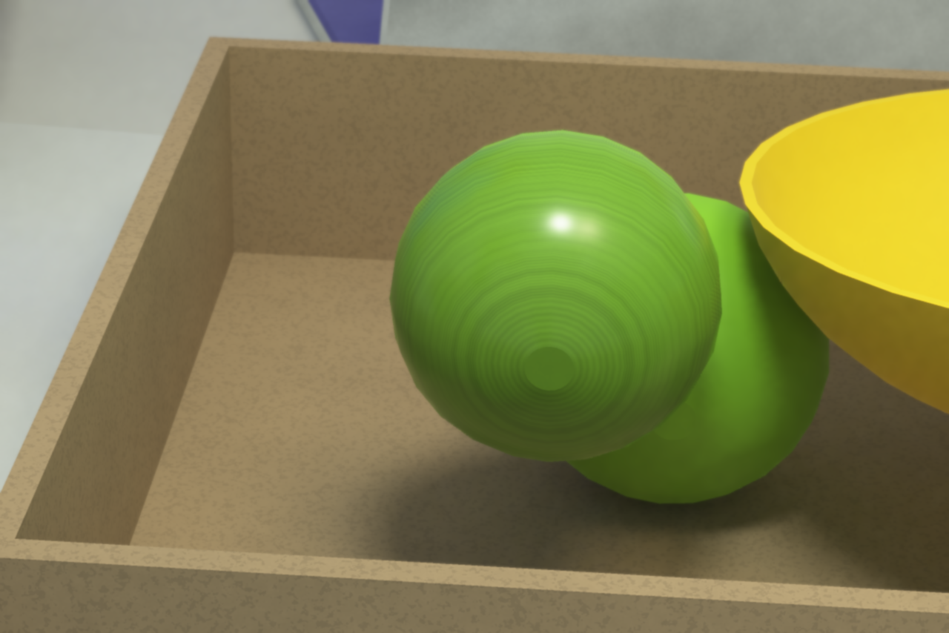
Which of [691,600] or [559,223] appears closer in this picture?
[691,600]

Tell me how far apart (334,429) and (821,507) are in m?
0.140

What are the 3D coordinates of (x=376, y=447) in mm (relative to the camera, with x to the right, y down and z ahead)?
(-28, 37, 697)

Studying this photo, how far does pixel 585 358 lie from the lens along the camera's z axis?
1.837 ft

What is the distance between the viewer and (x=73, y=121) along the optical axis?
0.906 meters

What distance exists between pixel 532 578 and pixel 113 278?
169 mm

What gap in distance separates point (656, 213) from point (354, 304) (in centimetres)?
22.4

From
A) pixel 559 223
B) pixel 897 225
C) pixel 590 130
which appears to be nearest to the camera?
pixel 559 223

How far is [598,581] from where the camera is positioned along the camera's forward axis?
20.11 inches

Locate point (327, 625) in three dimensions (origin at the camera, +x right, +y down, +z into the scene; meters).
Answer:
(-0.031, 0.065, 0.516)

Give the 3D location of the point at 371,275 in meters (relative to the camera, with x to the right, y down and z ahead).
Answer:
(-0.033, -0.013, 0.793)

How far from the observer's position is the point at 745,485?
68.4 cm

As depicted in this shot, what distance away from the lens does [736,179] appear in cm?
78.1

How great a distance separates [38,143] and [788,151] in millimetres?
330

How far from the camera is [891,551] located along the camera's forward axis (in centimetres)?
65.6

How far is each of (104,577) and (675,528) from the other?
19.9cm

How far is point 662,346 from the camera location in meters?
0.565

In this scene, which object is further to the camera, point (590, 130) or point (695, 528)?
point (590, 130)

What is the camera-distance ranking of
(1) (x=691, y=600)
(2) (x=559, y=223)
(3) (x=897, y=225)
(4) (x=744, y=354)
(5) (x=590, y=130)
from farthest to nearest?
(5) (x=590, y=130)
(3) (x=897, y=225)
(4) (x=744, y=354)
(2) (x=559, y=223)
(1) (x=691, y=600)

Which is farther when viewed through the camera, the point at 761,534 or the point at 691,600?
the point at 761,534

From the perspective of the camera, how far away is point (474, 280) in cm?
56.0

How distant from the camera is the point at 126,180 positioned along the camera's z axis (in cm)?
86.1

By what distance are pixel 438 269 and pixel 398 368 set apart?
0.574 feet
